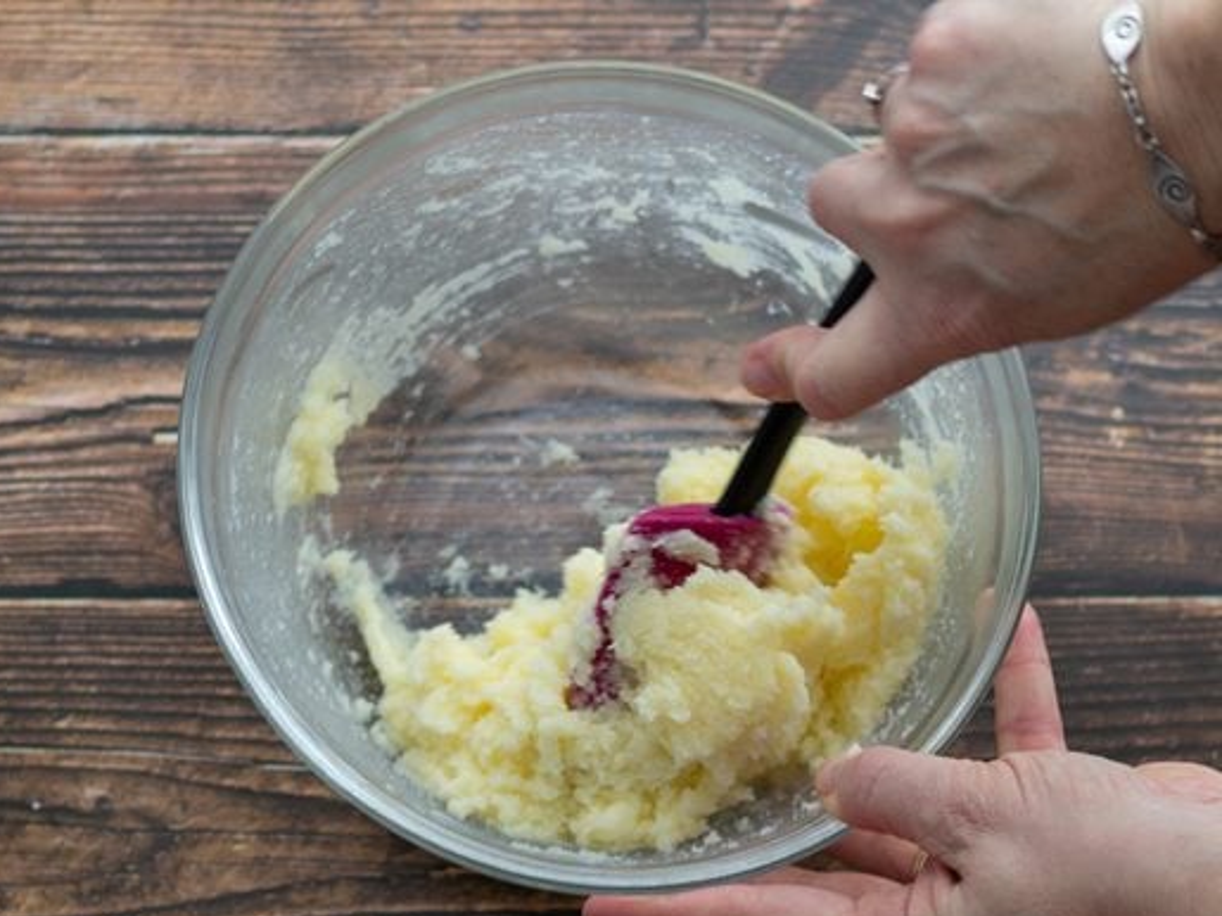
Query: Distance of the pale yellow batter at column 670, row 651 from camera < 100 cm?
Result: yes
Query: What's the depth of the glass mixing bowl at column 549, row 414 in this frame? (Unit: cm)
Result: It's about 72.8 cm away.
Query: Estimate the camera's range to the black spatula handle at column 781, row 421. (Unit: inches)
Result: The depth is 24.6 in.
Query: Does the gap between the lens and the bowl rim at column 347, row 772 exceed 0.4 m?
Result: yes
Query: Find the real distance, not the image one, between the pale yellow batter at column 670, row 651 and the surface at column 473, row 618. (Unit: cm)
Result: 8.5 cm
